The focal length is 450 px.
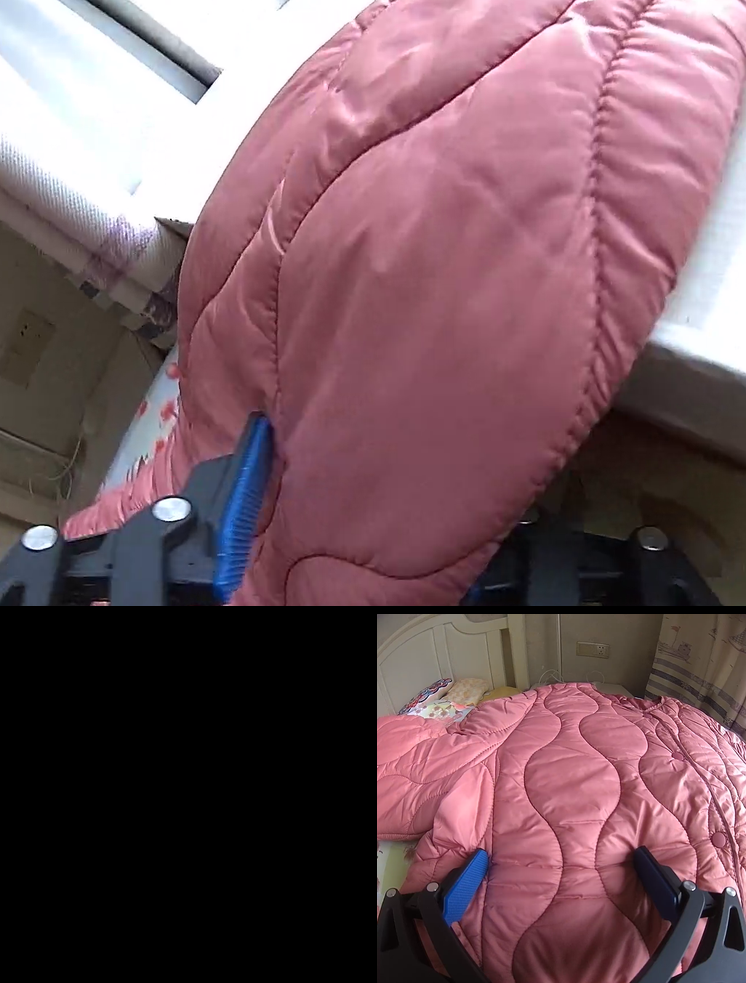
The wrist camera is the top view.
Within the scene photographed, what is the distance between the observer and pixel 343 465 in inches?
3.27

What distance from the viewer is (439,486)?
68mm

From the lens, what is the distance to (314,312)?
95 mm

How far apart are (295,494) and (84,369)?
111.3cm

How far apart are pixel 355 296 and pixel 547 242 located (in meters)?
0.037

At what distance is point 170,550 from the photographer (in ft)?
0.206

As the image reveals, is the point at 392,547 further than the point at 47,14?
No

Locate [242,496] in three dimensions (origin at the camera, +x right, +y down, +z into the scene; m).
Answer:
(-0.025, 0.038, 0.081)

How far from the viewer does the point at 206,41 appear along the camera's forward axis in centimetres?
51.9

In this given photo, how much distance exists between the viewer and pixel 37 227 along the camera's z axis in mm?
300

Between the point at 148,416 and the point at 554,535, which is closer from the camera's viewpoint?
the point at 554,535

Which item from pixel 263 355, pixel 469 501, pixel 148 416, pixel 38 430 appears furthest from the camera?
pixel 38 430

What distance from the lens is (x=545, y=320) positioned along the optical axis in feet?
0.199

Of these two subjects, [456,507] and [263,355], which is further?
[263,355]

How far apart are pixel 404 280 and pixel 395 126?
0.135 feet

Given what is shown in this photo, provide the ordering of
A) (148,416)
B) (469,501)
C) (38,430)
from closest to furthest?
1. (469,501)
2. (148,416)
3. (38,430)

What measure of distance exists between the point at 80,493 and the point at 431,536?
101.1cm

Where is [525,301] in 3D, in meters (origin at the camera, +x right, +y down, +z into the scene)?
(0.022, 0.000, 0.063)

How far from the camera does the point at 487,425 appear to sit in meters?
0.064

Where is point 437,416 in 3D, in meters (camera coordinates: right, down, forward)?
(0.010, 0.018, 0.070)

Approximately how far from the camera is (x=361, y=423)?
0.081 meters

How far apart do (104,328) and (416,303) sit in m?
1.111

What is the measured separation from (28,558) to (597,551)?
101mm
